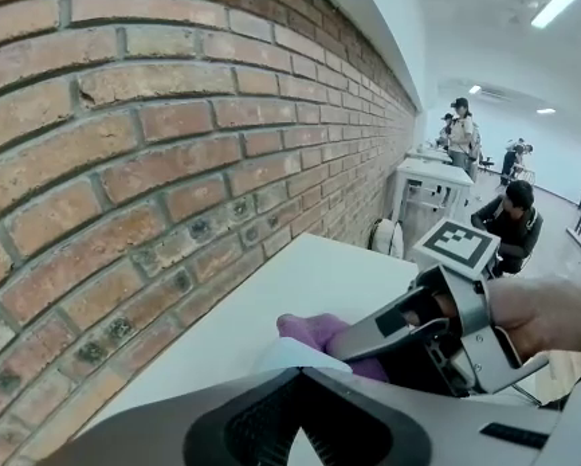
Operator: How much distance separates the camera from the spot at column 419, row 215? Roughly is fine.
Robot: 228 cm
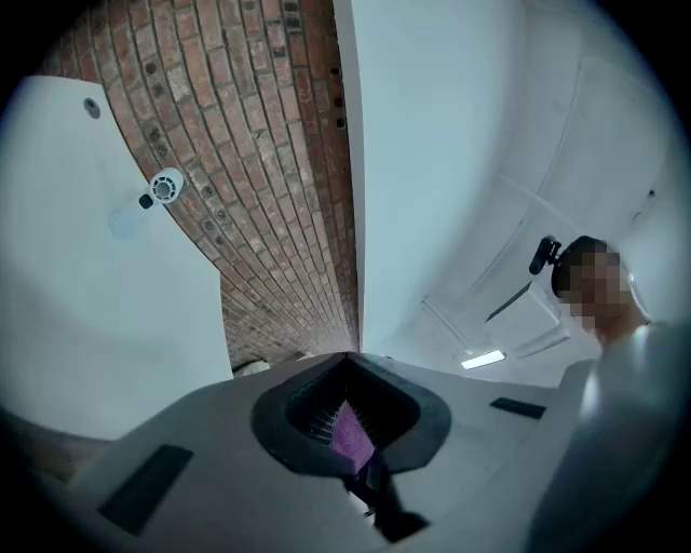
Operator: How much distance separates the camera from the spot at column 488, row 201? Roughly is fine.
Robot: 135 cm
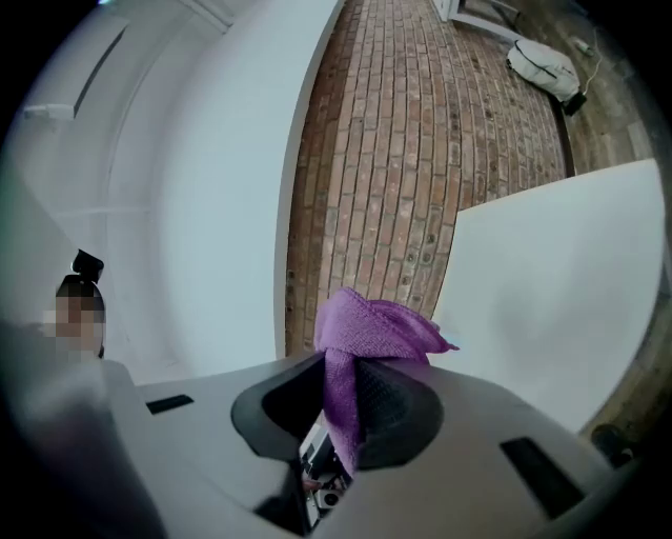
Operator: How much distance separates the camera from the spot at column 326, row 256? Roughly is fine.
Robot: 71 cm
